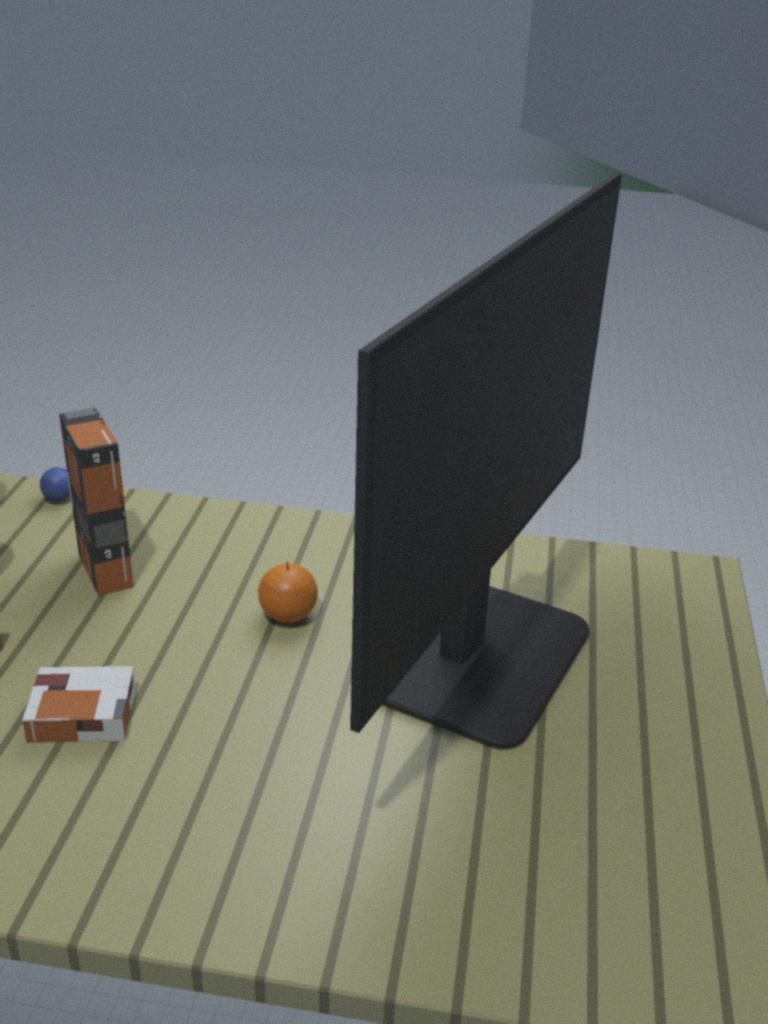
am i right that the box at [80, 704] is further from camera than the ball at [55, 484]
No.
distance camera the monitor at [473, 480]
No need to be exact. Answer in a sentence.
Along the camera's viewing axis, the monitor at [473, 480] is 0.90 m out.
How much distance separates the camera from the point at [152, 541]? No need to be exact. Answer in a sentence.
The camera is separated from the point at [152, 541] by 1.24 m.
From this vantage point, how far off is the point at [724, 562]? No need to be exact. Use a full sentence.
The distance from the camera to the point at [724, 562] comes out to 1.24 m.
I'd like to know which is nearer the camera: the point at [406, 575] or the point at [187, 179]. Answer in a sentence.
Measured from the camera, the closer of the point at [406, 575] and the point at [187, 179] is the point at [406, 575].
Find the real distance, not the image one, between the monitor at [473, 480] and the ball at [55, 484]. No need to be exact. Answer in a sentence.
In the real scene, the monitor at [473, 480] and the ball at [55, 484] are separated by 0.60 m, point to point.
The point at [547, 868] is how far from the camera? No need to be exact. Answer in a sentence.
The range from the camera to the point at [547, 868] is 0.86 m.
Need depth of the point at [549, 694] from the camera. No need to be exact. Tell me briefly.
The point at [549, 694] is at a depth of 1.02 m.
